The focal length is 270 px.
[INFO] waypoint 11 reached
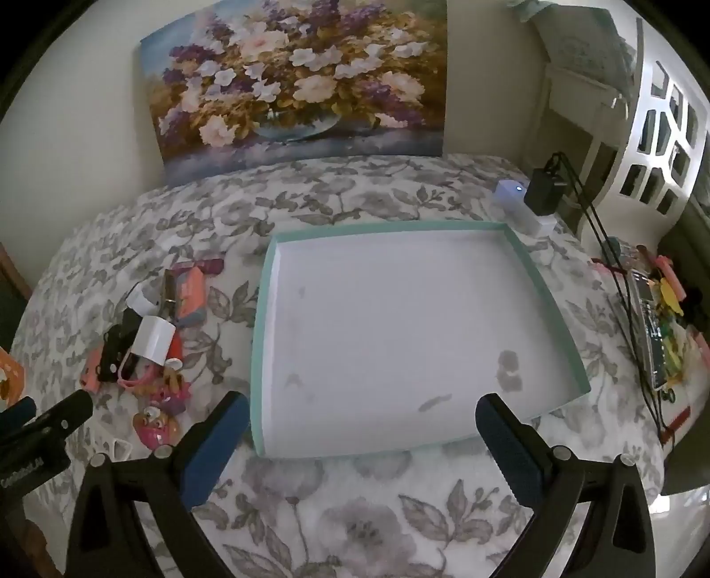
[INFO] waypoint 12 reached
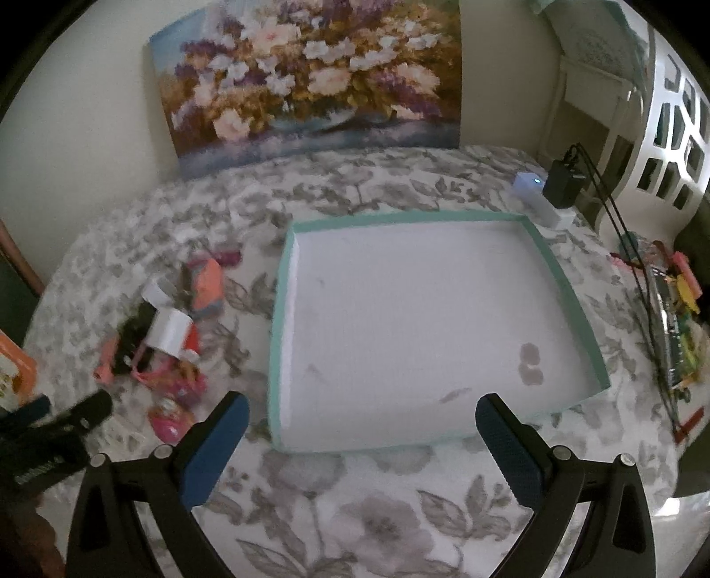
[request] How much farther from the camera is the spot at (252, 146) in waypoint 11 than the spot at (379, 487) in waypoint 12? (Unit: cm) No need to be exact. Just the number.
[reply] 26
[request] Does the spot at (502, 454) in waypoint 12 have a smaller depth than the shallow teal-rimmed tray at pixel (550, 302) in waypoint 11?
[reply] yes
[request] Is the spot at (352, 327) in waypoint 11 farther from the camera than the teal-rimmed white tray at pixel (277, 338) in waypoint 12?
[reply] yes
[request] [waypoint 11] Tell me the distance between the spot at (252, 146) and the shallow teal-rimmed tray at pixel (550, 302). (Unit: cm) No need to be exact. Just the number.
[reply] 55
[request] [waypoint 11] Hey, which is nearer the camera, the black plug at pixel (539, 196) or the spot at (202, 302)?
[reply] spot at (202, 302)
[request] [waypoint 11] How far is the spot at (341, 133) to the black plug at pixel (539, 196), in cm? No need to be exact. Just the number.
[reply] 36
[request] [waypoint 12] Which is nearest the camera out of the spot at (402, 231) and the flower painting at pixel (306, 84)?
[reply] spot at (402, 231)
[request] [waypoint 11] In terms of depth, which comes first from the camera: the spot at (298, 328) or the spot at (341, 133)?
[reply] spot at (298, 328)
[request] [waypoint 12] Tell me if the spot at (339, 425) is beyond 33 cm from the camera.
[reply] no
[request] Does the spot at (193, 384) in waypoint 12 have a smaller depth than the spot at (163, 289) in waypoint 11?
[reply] yes
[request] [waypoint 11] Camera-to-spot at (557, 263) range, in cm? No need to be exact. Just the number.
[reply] 31
